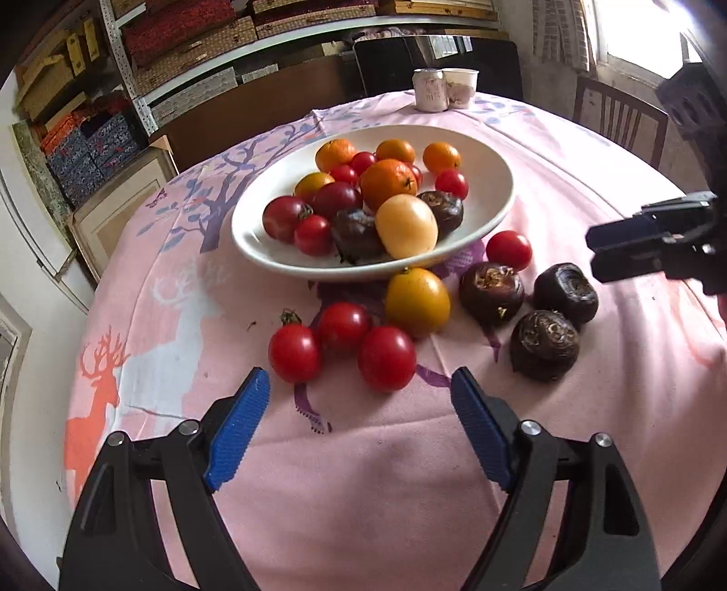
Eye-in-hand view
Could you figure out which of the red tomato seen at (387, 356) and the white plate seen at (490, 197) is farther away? the white plate
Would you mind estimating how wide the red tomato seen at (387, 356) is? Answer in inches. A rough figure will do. about 1 in
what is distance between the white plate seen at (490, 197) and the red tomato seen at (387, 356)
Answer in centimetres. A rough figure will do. about 17 cm
